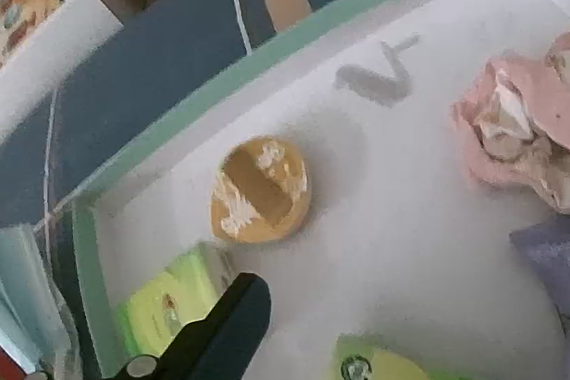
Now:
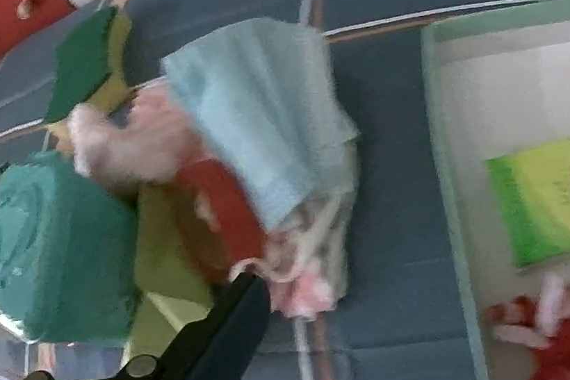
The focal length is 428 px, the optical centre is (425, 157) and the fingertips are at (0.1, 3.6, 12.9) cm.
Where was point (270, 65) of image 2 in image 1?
out of view
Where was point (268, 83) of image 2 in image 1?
[1, 287]
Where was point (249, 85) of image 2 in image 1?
out of view
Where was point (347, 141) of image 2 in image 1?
[60, 309]
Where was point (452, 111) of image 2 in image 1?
[111, 264]
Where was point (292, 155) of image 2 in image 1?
[25, 337]
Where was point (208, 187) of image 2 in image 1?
[1, 366]
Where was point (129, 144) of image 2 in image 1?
out of view
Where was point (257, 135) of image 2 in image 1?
[4, 330]
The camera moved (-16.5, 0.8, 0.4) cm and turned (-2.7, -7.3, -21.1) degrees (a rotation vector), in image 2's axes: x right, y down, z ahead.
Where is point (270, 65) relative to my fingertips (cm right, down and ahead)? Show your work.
Same point in image 1: out of view, so can't triangulate
Estimated depth: about 17.2 cm
Right of the camera: about -6.7 cm
Down from the camera: about -3.9 cm
From the fingertips = (right, down, depth) - fingertips = (-6.7, -3.9, 17.2) - (0.1, 3.6, 12.9) = (-6.8, -7.5, 4.3) cm
If I closed now, would that point be between the fingertips? no
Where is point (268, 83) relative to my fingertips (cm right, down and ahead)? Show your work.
Same point in image 1: (1, 287)
Lens distortion: too large to triangulate
Estimated depth: about 16.9 cm
Right of the camera: about -6.6 cm
Down from the camera: about -3.1 cm
From the fingertips = (right, down, depth) - fingertips = (-6.6, -3.1, 16.9) - (0.1, 3.6, 12.9) = (-6.7, -6.7, 4.0) cm
If I closed now, would that point be between the fingertips? no
